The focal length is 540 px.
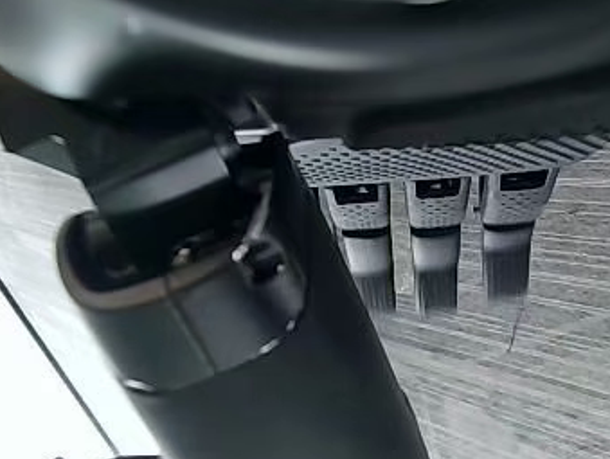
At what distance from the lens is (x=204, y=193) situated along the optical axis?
0.204ft

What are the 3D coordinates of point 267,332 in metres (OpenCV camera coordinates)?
(-0.004, 0.012, 0.062)

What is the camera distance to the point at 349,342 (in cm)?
6.9

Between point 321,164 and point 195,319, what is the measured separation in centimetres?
4.9

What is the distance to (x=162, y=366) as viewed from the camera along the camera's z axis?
61 millimetres

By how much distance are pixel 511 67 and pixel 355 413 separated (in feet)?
0.14

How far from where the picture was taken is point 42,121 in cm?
6.2

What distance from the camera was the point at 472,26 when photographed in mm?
52

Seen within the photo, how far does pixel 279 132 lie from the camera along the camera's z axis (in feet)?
0.22

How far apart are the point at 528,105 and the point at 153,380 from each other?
0.169ft

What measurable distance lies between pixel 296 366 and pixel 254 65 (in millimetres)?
33

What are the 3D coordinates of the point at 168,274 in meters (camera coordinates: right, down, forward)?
(-0.014, 0.005, 0.060)

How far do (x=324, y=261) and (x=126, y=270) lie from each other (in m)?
0.02

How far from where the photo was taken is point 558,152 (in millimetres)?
89

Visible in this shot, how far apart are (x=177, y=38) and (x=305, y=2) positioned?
0.038 feet

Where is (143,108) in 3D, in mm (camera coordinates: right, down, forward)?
(-17, -12, 62)

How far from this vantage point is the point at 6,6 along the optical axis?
0.174 ft

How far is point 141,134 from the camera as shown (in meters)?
0.06
